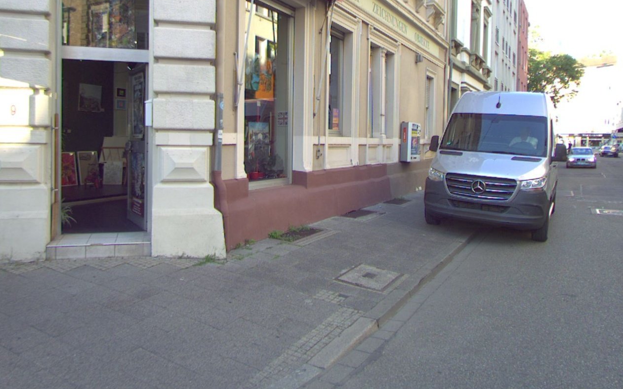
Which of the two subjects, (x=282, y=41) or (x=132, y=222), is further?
(x=282, y=41)

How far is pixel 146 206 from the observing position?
20.1 ft

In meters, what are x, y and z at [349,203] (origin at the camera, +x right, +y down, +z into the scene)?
(0.72, 0.17, 9.77)

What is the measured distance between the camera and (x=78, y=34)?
6.93 meters

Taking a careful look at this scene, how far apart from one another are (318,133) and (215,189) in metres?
3.13

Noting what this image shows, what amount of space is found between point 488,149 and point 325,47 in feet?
10.8

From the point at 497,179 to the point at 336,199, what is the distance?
2.78 m

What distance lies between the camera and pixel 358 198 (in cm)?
1022

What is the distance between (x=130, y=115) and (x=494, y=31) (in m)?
24.6

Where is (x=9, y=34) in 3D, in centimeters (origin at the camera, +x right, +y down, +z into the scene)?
(-334, -169, 505)

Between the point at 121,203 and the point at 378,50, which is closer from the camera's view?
the point at 121,203

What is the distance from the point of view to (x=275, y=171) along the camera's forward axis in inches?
339

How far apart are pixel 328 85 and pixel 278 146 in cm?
149

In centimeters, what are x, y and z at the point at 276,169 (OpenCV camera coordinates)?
(-62, -42, 860)

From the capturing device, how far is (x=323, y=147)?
9007 mm

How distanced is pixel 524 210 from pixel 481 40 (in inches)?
669

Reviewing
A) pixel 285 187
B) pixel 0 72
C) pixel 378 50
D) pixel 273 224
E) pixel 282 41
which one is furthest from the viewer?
pixel 378 50

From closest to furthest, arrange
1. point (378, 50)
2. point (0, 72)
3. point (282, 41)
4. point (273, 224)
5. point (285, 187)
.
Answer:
1. point (0, 72)
2. point (273, 224)
3. point (285, 187)
4. point (282, 41)
5. point (378, 50)

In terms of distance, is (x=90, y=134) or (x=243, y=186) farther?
(x=90, y=134)

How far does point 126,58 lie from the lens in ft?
19.2

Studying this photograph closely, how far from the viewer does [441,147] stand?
30.1ft

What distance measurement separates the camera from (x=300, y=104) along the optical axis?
8.40 meters

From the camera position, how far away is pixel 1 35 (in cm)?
502
